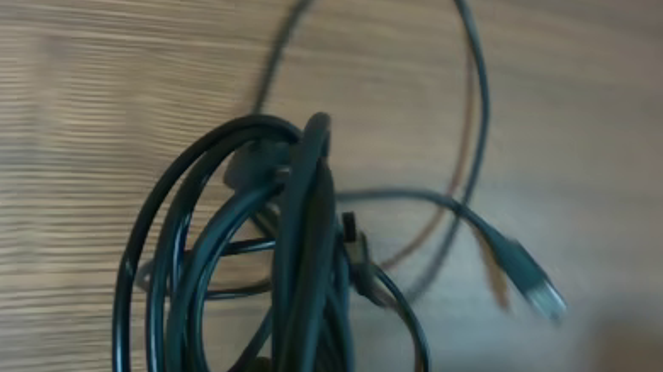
- Find the coils and give the pixel.
- (230, 276)
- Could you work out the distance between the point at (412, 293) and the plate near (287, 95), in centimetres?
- I can't answer that: there isn't a plate in the photo.
